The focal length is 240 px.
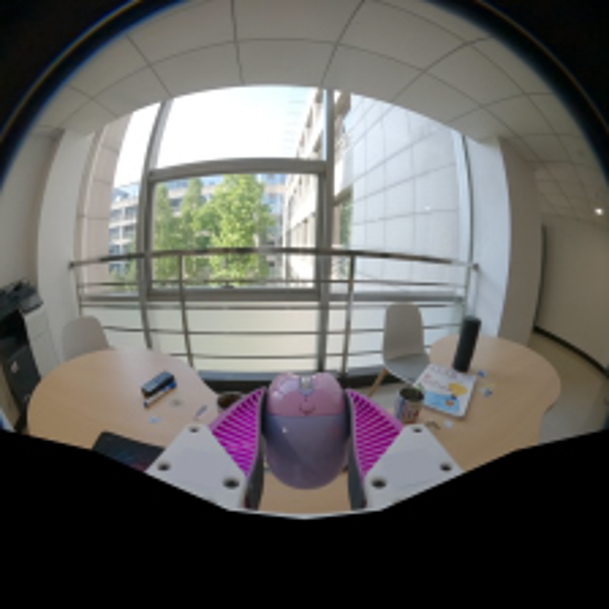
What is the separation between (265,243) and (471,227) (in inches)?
77.51

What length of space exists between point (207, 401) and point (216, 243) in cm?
135.4

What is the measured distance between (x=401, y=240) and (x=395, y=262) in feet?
0.664

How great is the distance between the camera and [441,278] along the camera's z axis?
194.5 centimetres

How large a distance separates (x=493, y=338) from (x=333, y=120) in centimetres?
194.7

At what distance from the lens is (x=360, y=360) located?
6.546ft

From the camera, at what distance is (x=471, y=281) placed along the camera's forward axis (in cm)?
194.2

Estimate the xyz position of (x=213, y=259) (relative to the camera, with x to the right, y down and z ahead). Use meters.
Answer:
(-0.679, -0.328, 1.660)

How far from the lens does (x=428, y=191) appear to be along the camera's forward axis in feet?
5.922

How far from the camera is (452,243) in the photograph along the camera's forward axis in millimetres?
1941

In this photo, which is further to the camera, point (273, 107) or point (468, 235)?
point (468, 235)

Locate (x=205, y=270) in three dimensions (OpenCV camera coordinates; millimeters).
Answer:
(-748, -250, 1670)

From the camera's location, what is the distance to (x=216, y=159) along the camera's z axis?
4.953ft

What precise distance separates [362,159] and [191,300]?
1.794m

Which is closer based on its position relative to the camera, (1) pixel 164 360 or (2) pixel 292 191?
(1) pixel 164 360

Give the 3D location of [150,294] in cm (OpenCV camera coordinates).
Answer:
(-128.0, -7.3, 167.8)

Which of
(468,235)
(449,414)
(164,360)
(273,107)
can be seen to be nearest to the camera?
(449,414)

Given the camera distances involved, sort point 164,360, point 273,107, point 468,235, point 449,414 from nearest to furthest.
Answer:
point 449,414, point 164,360, point 273,107, point 468,235

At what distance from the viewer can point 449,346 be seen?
1.003 meters

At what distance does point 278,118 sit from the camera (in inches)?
58.58

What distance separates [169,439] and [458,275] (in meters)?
2.465

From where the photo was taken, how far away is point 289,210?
1703 millimetres

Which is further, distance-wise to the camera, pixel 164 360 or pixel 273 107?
pixel 273 107
